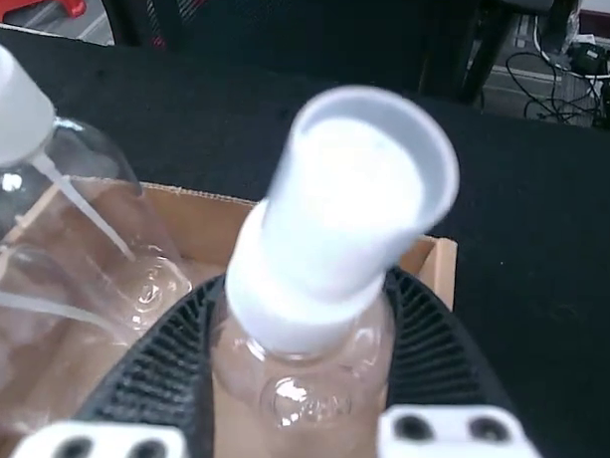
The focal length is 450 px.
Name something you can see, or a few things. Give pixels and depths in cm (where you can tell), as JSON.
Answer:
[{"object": "cardboard box", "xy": [435, 257]}, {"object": "held bottle", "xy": [311, 385], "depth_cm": 10.2}]

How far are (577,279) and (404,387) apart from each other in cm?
15.1

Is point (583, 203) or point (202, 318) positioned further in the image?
point (583, 203)

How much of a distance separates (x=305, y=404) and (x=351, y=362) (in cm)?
1.4

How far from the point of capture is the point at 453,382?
0.296 feet

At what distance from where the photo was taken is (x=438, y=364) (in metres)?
0.09

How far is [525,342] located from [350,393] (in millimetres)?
118

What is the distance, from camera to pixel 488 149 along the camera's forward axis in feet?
0.80

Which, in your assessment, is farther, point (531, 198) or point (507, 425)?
point (531, 198)

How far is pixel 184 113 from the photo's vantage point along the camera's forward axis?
0.837 ft

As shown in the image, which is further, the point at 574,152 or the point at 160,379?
the point at 574,152

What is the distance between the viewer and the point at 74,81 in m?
0.28

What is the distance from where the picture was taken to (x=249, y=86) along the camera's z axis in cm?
26.9

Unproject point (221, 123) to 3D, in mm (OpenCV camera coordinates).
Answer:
(-47, -59, 250)

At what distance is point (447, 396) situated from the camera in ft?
0.29

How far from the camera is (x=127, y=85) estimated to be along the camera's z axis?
270 millimetres

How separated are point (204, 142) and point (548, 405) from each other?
0.20 m

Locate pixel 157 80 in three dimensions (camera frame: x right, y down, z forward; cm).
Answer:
(-8.9, -9.0, 27.1)
